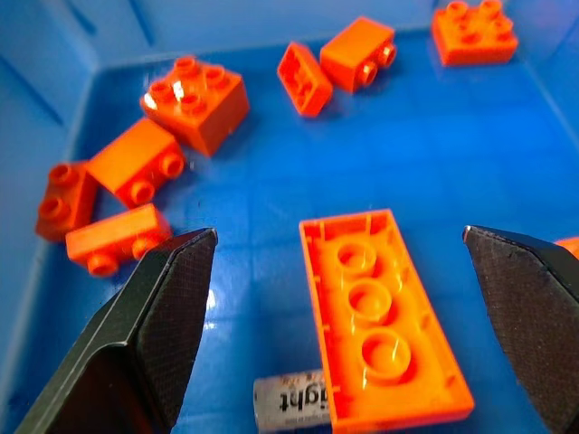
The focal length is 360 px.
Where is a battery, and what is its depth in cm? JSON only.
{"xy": [292, 403], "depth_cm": 9.6}
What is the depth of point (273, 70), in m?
0.177
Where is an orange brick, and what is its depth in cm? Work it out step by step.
Position in the image: (381, 321)
Endpoints: (318, 331), (433, 312)
Size in pixels = sqrt((433 - 318)^2 + (331 - 312)^2) = 117 px
Physical size: about 3.2 cm
Depth = focal length * physical size / size in pixels = 360 * 3.2 / 117 = 9.8 cm
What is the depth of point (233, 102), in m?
0.153
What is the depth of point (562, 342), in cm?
6.6
